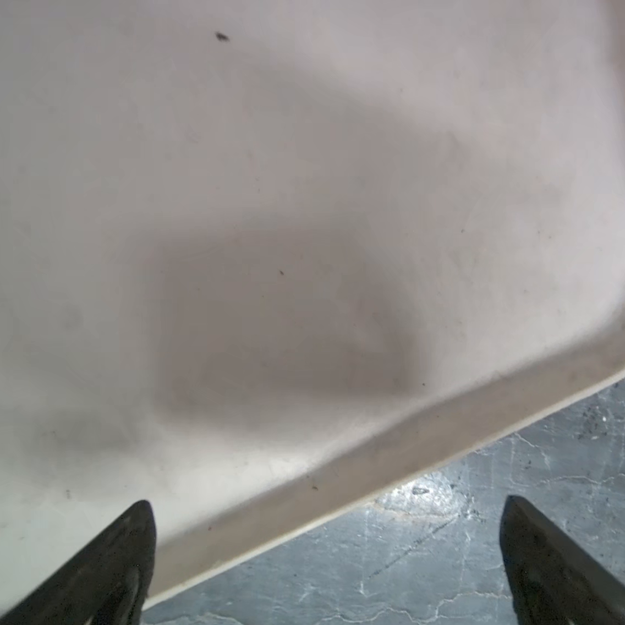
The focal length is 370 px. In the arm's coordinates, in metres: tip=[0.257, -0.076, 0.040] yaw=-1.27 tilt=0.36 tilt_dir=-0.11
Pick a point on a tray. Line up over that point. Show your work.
Tray: pixel (214, 257)
Where the gripper would land: (313, 462)
Offset right in the image ~ -0.028 m
Offset up in the image ~ 0.064 m
Image right, in the arm's axes = (cos(yaw), sin(yaw)) = (cos(-1.27), sin(-1.27)) = (0.296, -0.955)
Image up, in the arm's axes = (-sin(yaw), cos(yaw)) = (0.955, 0.296)
Move = offset right * image right + offset up * image up = -0.028 * (0.296, -0.955) + 0.064 * (0.955, 0.296) = (0.053, 0.046) m
Target = tip + move = (0.257, -0.076) + (0.053, 0.046) = (0.310, -0.030) m
Distance to move = sqrt(0.053**2 + 0.046**2) = 0.070 m
Lined up before the move (within 0.02 m)? 0.070 >= 0.02, so no
